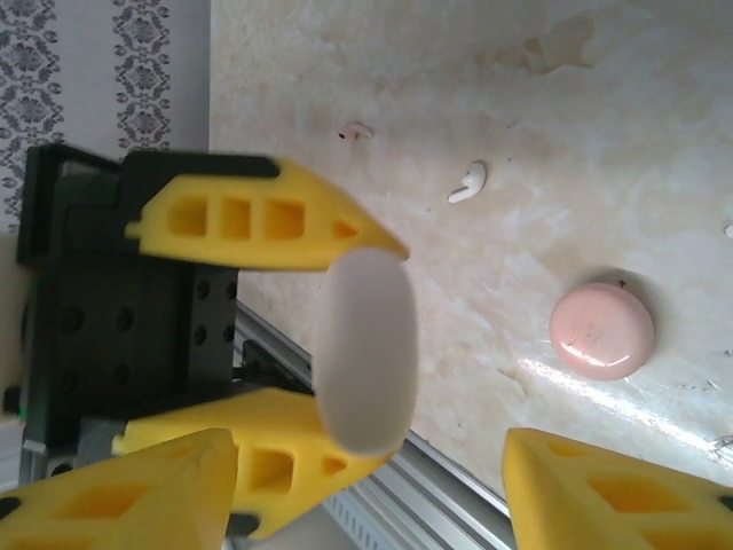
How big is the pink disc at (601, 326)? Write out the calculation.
Actual span ≈ 4.8 cm
Edge pixels: (601, 283), (601, 379)
Span in the image = 379 - 283 = 96 px
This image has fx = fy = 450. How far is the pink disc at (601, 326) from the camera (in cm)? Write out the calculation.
Depth = focal length · actual span / span in the image = 450 · 4.8 / 96 = 22.5 cm
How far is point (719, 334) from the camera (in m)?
0.198
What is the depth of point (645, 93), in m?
0.211
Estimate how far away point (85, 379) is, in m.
0.119
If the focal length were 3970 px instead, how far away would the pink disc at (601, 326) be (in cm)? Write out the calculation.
Depth = focal length · actual span / span in the image = 3970 · 4.8 / 96 = 198.5 cm
